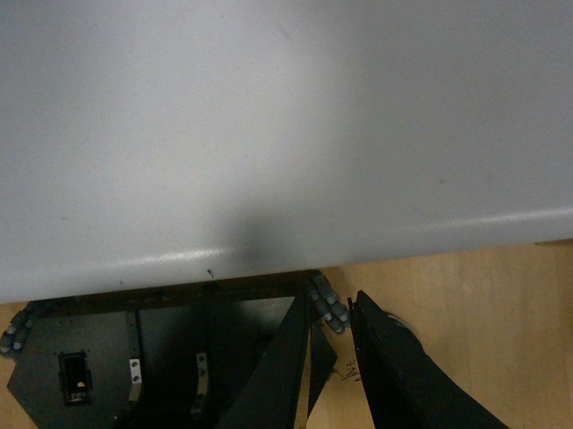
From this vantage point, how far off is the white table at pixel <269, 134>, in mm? 126 mm
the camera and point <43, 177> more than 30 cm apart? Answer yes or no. no
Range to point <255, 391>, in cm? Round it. 6 cm
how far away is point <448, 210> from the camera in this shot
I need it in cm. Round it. 12 cm
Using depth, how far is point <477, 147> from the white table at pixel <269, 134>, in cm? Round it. 7 cm
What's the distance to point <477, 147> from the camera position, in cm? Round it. 12 cm
